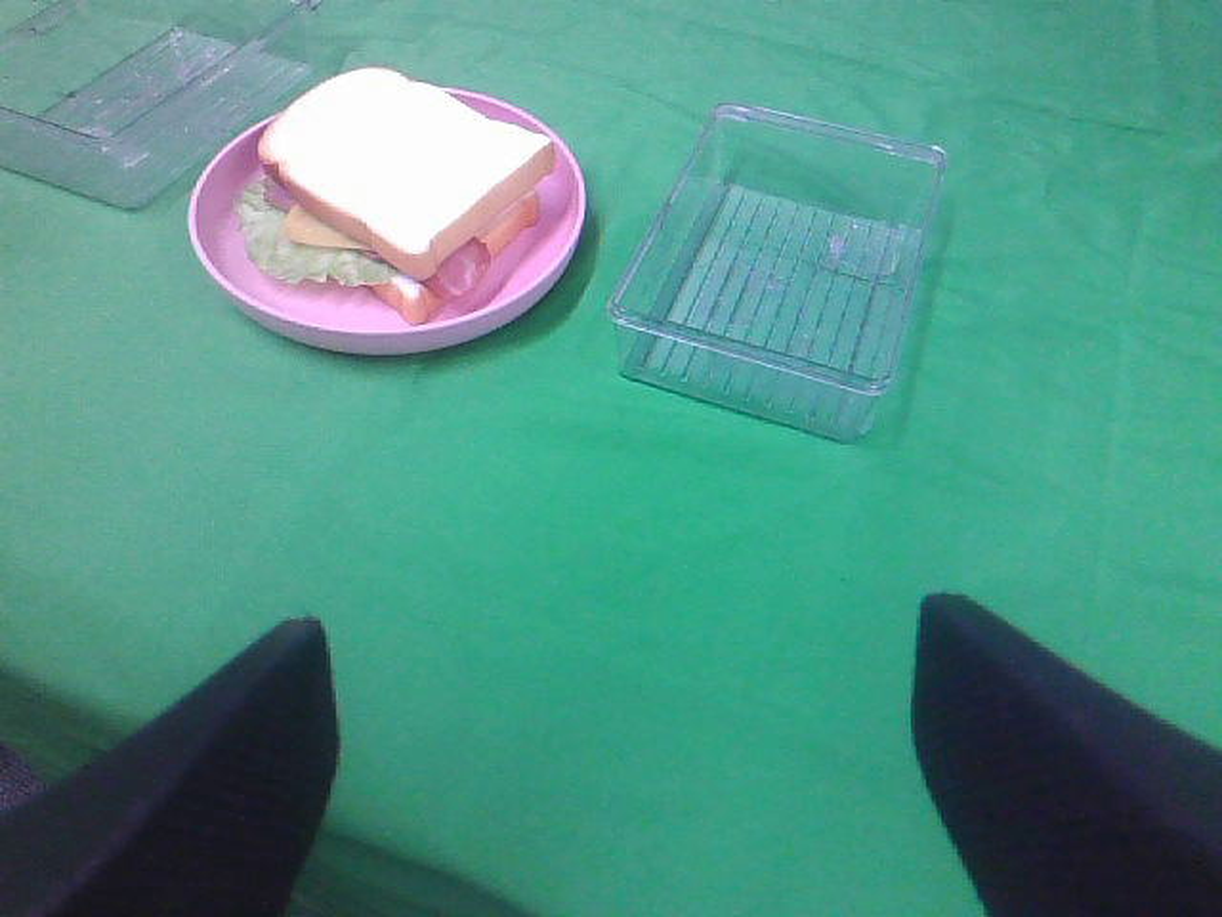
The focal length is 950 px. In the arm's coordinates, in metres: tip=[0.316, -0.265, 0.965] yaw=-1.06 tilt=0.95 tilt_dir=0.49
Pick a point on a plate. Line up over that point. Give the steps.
Plate: at (329, 316)
Going straight down, the gripper lands at: (572, 913)
Gap right in the image ≈ -0.124 m
Gap up in the image ≈ 0.270 m
Image right, in the arm's axes = (cos(yaw), sin(yaw)) = (cos(-1.06), sin(-1.06)) = (0.489, -0.872)
Image up, in the arm's axes = (-sin(yaw), cos(yaw)) = (0.872, 0.489)
Move = gap right × image right + gap up × image up = -0.124 × (0.489, -0.872) + 0.270 × (0.872, 0.489) = (0.175, 0.240) m
Target = tip + move = (0.316, -0.265) + (0.175, 0.240) = (0.491, -0.025) m
Distance to move = √(0.175² + 0.240²) = 0.297 m
Lined up before the move (within 0.02 m)? 0.297 ≥ 0.02, so no
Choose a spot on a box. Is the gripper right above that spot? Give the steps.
Box: at (760, 300)
Going straight down, the gripper lands at: (572, 913)
Gap right in the image ≈ 0.099 m
Gap up in the image ≈ 0.293 m
Image right, in the arm's axes = (cos(yaw), sin(yaw)) = (cos(-1.06), sin(-1.06)) = (0.489, -0.872)
Image up, in the arm's axes = (-sin(yaw), cos(yaw)) = (0.872, 0.489)
Move = gap right × image right + gap up × image up = 0.099 × (0.489, -0.872) + 0.293 × (0.872, 0.489) = (0.304, 0.057) m
Target = tip + move = (0.316, -0.265) + (0.304, 0.057) = (0.620, -0.208) m
Distance to move = √(0.304² + 0.057²) = 0.309 m
Lined up (within 0.02 m)? 0.309 ≥ 0.02, so no
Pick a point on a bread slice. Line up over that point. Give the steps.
Bread slice: at (401, 167)
Going straight down, the gripper lands at: (572, 913)
Gap right in the image ≈ -0.090 m
Gap up in the image ≈ 0.338 m
Image right, in the arm's axes = (cos(yaw), sin(yaw)) = (cos(-1.06), sin(-1.06)) = (0.489, -0.872)
Image up, in the arm's axes = (-sin(yaw), cos(yaw)) = (0.872, 0.489)
Move = gap right × image right + gap up × image up = -0.090 × (0.489, -0.872) + 0.338 × (0.872, 0.489) = (0.251, 0.244) m
Target = tip + move = (0.316, -0.265) + (0.251, 0.244) = (0.567, -0.021) m
Distance to move = √(0.251² + 0.244²) = 0.350 m
Lined up before the move (within 0.02 m)? 0.350 ≥ 0.02, so no
